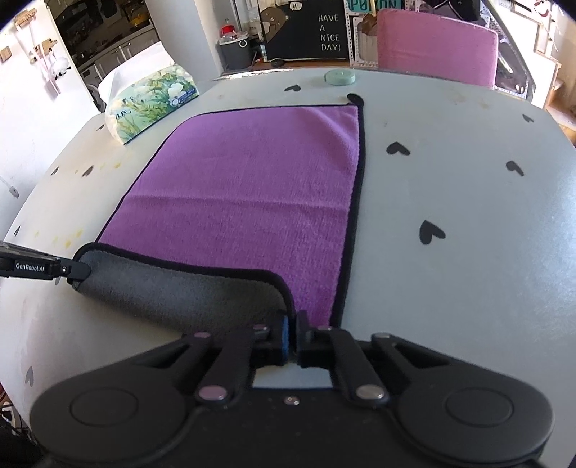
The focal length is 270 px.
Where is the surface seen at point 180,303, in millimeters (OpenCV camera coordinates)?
(-81, 38, 176)

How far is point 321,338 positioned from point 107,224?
0.316 meters

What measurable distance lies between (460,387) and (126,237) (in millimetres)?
315

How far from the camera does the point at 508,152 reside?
0.250 metres

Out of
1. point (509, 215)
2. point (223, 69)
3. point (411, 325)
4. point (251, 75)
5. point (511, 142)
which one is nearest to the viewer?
point (411, 325)

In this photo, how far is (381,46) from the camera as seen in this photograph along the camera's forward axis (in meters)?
1.167

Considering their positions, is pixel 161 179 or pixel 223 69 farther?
pixel 223 69

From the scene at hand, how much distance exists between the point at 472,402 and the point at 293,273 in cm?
16.8

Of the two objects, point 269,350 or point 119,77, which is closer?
point 269,350

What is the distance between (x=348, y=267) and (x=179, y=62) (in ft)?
7.683

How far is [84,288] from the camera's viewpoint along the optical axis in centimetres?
22.5

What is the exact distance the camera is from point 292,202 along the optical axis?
0.805 feet

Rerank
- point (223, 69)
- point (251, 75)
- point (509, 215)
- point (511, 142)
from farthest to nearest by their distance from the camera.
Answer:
point (223, 69) > point (251, 75) > point (511, 142) > point (509, 215)

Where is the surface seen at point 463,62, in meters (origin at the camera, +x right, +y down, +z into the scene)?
(0.993, -1.093, 1.041)

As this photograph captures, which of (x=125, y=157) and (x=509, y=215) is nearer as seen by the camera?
(x=509, y=215)

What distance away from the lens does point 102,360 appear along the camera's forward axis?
190 millimetres

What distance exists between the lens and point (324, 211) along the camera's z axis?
0.769 feet

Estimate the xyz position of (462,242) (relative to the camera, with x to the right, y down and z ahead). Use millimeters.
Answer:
(146, -6, 200)

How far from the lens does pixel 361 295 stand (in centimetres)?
19.2

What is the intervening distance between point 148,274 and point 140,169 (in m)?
0.212

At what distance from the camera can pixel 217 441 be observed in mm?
41

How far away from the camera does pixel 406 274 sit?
194 mm

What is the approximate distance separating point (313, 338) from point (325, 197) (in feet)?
0.549
